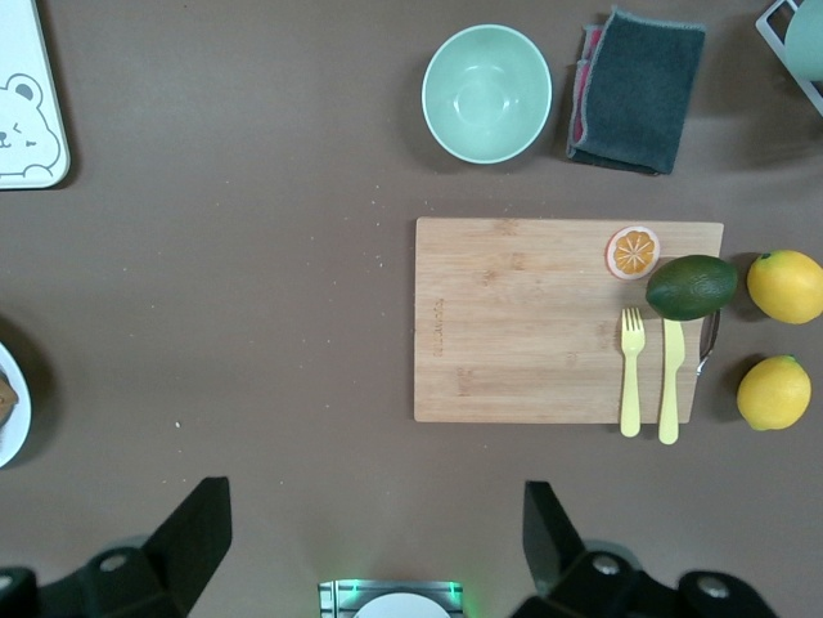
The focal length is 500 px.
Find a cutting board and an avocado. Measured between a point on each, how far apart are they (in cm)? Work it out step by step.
Cutting board: at (518, 299), depth ≈ 54.8 cm
Avocado: at (689, 286), depth ≈ 48.5 cm
Gap across the image ≈ 15.6 cm
Depth gap = 54.8 - 48.5 = 6.3 cm
Distance = √(gap across the image² + depth gap²) = √(15.6² + 6.3²) = 16.8 cm
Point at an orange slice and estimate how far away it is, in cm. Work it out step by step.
Pixel: (633, 251)
Opposite edges: (606, 252), (659, 252)
Span in pixels = 659 - 606 = 53 px
Actual span ≈ 5.6 cm
Distance from the camera = focal length × actual span / span in pixels = 500 × 5.6 / 53 = 52.8 cm
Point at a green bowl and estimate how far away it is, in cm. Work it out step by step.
Pixel: (486, 83)
Opposite edges: (422, 93), (551, 93)
Span in pixels = 551 - 422 = 129 px
Actual span ≈ 11.9 cm
Distance from the camera = focal length × actual span / span in pixels = 500 × 11.9 / 129 = 46.1 cm
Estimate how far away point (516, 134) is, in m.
0.481
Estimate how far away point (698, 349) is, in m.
0.563
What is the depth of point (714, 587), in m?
0.094
